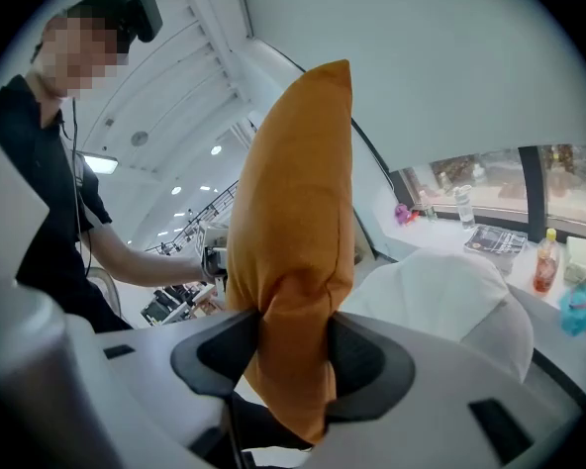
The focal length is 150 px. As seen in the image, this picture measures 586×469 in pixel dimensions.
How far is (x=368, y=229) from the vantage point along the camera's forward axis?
136.0 cm

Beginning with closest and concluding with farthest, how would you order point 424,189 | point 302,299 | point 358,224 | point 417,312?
point 302,299 → point 417,312 → point 424,189 → point 358,224

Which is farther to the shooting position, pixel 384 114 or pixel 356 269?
pixel 356 269

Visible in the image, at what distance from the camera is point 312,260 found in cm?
9.6

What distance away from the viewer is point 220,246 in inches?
10.84

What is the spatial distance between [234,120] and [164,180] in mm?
1529

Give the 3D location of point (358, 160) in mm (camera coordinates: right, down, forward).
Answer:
(491, -556, 1006)

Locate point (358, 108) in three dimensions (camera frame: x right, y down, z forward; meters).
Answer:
(0.438, -0.853, 0.786)

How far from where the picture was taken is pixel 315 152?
10.0 cm

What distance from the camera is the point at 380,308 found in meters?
0.66

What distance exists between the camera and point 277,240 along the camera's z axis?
0.10m

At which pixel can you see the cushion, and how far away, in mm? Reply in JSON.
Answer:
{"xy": [297, 217], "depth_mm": 99}

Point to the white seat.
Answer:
(444,295)

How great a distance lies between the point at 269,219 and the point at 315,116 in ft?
0.29

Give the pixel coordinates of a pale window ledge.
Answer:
(536,242)

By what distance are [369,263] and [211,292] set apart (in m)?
2.27

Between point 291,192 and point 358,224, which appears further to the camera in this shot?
point 358,224

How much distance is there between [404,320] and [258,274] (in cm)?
82.8

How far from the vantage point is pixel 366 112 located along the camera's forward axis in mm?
759

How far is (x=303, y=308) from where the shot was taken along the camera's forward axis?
0.09m
